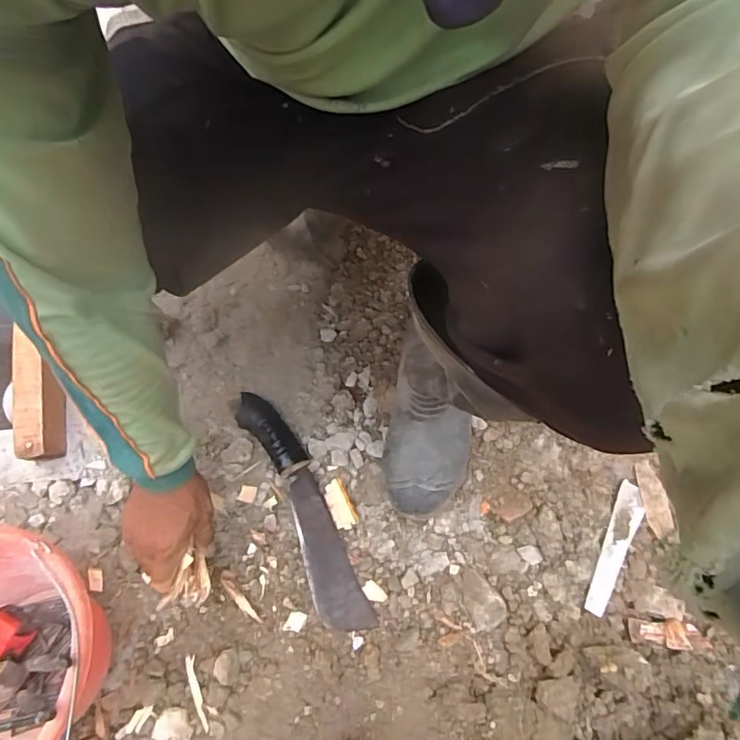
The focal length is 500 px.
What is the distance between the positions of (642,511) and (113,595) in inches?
25.72

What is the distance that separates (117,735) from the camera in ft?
1.786

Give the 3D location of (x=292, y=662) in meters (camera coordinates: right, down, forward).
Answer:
(-0.087, 0.328, 0.564)

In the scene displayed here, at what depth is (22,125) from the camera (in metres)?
0.250

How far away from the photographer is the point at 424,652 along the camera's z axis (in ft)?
1.899

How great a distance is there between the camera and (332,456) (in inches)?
26.80

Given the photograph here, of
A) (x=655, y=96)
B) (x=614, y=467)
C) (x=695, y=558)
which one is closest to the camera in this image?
(x=695, y=558)

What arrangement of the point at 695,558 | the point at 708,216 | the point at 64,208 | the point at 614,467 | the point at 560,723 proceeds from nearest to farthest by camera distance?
the point at 695,558
the point at 708,216
the point at 64,208
the point at 560,723
the point at 614,467

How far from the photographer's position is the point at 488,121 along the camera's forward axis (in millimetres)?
311

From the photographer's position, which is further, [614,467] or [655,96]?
[614,467]

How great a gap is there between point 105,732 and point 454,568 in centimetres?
42.6

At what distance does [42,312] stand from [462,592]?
520mm

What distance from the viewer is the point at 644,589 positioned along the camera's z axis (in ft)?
1.915

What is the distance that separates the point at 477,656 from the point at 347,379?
1.231 ft

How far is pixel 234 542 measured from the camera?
2.093 feet

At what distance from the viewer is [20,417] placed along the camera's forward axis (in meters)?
0.621

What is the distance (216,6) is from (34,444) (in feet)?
1.881

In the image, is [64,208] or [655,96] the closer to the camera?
[655,96]

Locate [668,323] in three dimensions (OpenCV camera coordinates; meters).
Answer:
(0.081, -0.012, 0.136)

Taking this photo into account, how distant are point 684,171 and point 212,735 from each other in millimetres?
665

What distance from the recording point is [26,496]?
0.655m

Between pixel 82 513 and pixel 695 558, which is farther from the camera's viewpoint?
pixel 82 513

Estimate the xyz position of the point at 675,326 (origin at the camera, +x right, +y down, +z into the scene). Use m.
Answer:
(0.081, -0.011, 0.134)
